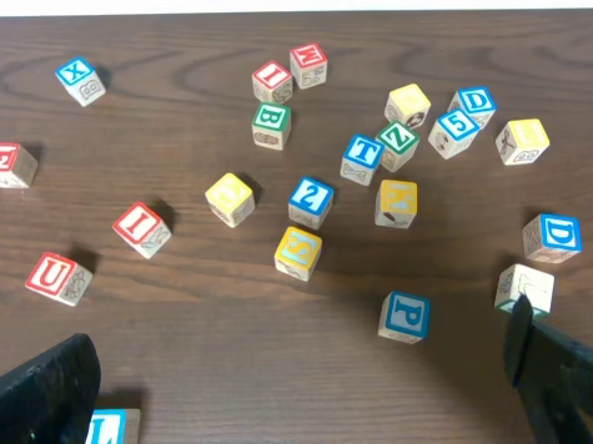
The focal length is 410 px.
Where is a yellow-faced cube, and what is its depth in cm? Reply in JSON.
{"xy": [522, 140], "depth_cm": 36.8}
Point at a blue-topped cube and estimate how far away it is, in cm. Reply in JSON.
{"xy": [406, 307], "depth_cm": 30.0}
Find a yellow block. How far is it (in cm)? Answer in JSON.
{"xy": [229, 193], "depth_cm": 34.3}
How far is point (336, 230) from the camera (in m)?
0.36
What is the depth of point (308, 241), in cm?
32.3
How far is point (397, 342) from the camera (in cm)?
31.9
